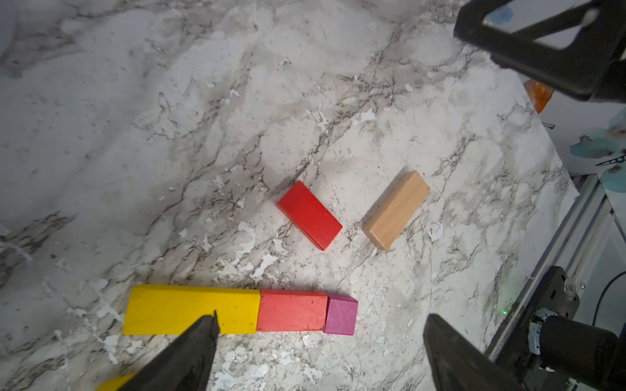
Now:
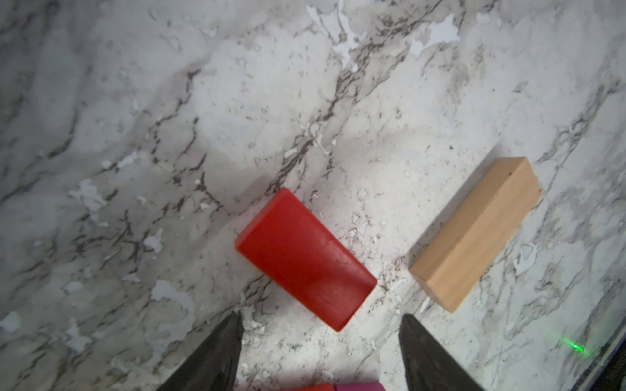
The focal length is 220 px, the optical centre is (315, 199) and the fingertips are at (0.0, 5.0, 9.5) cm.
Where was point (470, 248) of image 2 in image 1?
[391, 214]
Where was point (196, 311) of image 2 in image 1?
[256, 238]
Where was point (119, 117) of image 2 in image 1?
[233, 151]
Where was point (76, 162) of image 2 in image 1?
[216, 168]
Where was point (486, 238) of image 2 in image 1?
[400, 210]
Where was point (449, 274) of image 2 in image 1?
[381, 227]
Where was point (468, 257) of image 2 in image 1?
[391, 219]
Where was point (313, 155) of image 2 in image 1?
[310, 168]
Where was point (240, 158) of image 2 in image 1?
[277, 169]
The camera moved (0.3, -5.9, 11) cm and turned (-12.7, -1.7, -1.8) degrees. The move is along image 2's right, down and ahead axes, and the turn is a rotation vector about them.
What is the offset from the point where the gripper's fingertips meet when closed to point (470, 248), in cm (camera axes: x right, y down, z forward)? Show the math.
Match in image 1: (391, 214)
Lens distortion: small
Corrected for the turn = (391, 214) rotated by (12.7, 1.7, 1.8) degrees = (399, 167)
Disparity in y = 167 − 248 = -81 px
Pixels from centre = 167 − 199 = -32 px
Depth = (focal length × move down − pixels from centre × move ahead) ÷ disparity = (220 × (-5.9) − (-32) × 11) ÷ (-81) = (-1298 − (-352)) ÷ (-81) = -946 ÷ (-81) = 11.7 cm
Right of the camera = (x − centre x) × depth ÷ focal length = (470 − 315) × 11.7 ÷ 220 = 8.2 cm
Down from the camera = (y − centre y) × depth ÷ focal length = (248 − 199) × 11.7 ÷ 220 = 2.6 cm
From the fingertips = (right, down, depth) − fingertips = (8.2, 2.6, 11.7) − (0.0, 5.0, 9.5) = (8.2, -2.4, 2.2) cm
If I closed now, would that point be between the fingertips? no
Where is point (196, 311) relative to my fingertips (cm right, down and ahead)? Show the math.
Match in image 1: (256, 238)
Lens distortion: small
Corrected for the turn = (256, 238) rotated by (12.7, 1.7, 1.8) degrees = (263, 187)
Disparity in y = 187 − 311 = -124 px
Pixels from centre = 187 − 199 = -12 px
Depth = (focal length × move down − pixels from centre × move ahead) ÷ disparity = (220 × (-5.9) − (-12) × 11) ÷ (-124) = (-1298 − (-132)) ÷ (-124) = -1166 ÷ (-124) = 9.4 cm
Right of the camera ≈ -5.1 cm
Down from the camera ≈ 4.5 cm
From the fingertips = (right, down, depth) − fingertips = (-5.1, 4.5, 9.4) − (0.0, 5.0, 9.5) = (-5.1, -0.5, -0.1) cm
If I closed now, would that point be between the fingertips? no
